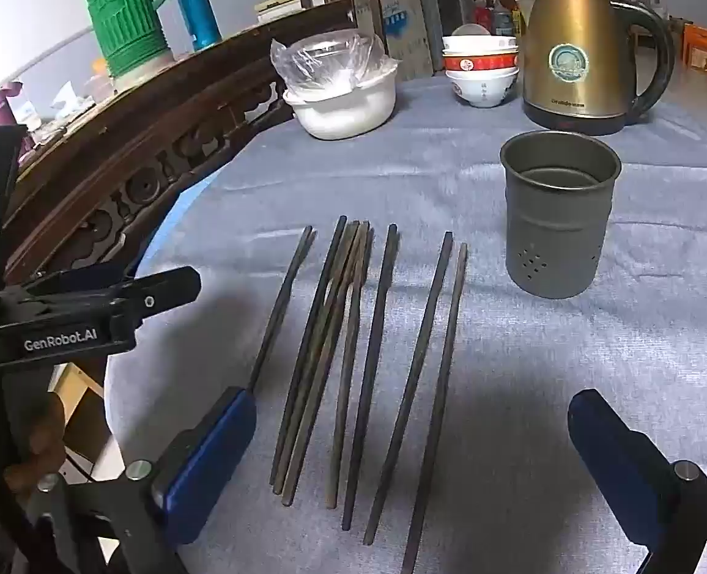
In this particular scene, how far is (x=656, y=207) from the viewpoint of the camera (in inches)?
10.76

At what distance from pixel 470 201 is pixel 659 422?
0.26 m

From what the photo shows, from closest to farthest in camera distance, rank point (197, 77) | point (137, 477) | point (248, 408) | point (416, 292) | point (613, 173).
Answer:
1. point (137, 477)
2. point (248, 408)
3. point (613, 173)
4. point (416, 292)
5. point (197, 77)

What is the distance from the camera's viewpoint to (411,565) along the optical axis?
0.16m

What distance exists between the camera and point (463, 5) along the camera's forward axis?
2661 millimetres

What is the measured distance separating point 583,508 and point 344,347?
0.19 metres

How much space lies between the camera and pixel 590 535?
0.14 metres

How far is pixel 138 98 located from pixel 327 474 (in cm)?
55.2

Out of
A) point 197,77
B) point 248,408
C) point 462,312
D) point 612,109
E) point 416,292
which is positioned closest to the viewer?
point 248,408

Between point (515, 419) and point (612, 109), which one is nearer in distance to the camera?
point (515, 419)

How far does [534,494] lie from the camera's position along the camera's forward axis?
16.5 cm

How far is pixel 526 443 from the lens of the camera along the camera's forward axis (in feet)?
0.61

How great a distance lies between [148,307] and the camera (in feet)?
0.51

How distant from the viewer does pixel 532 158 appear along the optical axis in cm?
23.4

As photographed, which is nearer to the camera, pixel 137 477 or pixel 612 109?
pixel 137 477

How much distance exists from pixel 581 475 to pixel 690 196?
322 mm

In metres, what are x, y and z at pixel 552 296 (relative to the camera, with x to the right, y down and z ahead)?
(0.142, 0.007, 0.244)

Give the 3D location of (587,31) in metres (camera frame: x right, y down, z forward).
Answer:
(0.263, -0.306, 0.302)

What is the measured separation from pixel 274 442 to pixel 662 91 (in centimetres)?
57.7

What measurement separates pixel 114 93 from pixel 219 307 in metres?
0.53

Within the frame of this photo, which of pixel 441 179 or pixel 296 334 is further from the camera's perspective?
pixel 441 179

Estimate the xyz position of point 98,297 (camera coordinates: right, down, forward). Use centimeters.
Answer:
(-10.4, 0.5, 12.7)

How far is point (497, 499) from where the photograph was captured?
0.563 ft
